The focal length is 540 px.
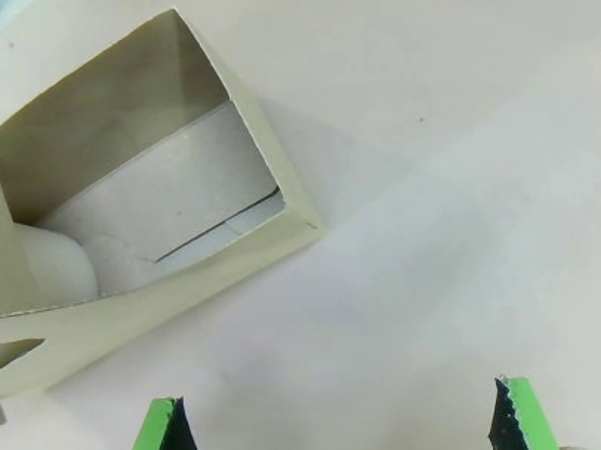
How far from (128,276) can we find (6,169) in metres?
0.08

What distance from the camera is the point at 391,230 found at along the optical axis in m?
0.24

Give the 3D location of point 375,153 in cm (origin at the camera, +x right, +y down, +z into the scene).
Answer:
(3.4, -3.3, 24.5)

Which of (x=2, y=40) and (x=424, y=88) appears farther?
(x=2, y=40)

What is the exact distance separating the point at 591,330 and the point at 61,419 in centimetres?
27.1

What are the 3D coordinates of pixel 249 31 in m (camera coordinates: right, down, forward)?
(-0.027, -0.100, 0.267)

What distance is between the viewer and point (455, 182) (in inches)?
9.27

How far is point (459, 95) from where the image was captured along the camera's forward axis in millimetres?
241

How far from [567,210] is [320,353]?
130mm

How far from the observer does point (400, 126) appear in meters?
0.24

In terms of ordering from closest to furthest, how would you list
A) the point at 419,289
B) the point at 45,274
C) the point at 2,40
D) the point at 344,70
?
the point at 45,274 < the point at 419,289 < the point at 344,70 < the point at 2,40

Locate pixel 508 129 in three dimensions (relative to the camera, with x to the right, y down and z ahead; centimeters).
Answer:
(9.6, -4.5, 23.4)

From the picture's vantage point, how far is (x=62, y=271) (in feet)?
0.75

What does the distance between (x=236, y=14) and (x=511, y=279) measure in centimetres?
19.2

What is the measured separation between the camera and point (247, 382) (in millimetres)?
241

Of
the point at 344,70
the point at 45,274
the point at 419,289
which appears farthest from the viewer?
the point at 344,70

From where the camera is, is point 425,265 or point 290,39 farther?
point 290,39

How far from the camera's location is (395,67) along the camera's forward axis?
249 mm

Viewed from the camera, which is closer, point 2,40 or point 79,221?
point 79,221

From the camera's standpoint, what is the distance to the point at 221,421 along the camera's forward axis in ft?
0.79

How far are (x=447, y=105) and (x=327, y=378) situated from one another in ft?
0.45

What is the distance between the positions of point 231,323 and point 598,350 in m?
0.17

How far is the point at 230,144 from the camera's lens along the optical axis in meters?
0.26
